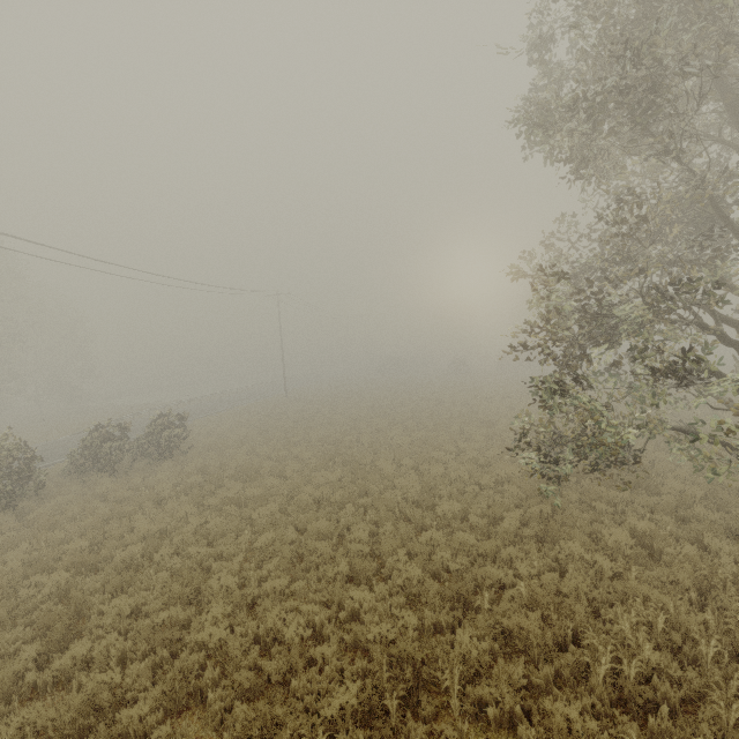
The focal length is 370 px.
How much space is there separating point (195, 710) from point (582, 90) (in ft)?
42.9

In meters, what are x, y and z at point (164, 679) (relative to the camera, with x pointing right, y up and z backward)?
(-3.58, -5.42, -6.46)

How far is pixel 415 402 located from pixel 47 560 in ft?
79.6

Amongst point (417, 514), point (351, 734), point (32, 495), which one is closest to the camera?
point (351, 734)

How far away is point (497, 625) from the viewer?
6.54m

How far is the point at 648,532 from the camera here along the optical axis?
8852 millimetres

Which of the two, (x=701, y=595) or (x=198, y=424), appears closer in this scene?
(x=701, y=595)

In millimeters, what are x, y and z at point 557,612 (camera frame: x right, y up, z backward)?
(3323, -4304, -6543)

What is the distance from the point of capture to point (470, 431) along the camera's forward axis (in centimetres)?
1984

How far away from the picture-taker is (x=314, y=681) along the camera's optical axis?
19.3ft

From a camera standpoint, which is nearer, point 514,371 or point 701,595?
point 701,595

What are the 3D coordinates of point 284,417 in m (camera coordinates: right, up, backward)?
(-6.78, -3.83, -29.52)

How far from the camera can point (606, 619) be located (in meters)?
6.66

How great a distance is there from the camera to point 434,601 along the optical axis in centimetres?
737

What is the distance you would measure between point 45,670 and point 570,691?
30.0 ft

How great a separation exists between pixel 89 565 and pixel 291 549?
547cm

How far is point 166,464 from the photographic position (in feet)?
60.0

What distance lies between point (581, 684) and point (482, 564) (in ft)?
10.4

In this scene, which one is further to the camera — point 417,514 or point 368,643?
point 417,514

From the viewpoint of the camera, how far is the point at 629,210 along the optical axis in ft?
25.0

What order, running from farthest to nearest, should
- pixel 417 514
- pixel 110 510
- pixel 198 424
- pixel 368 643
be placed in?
pixel 198 424 → pixel 110 510 → pixel 417 514 → pixel 368 643

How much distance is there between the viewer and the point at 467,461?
15367 millimetres

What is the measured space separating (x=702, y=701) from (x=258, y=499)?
37.0ft
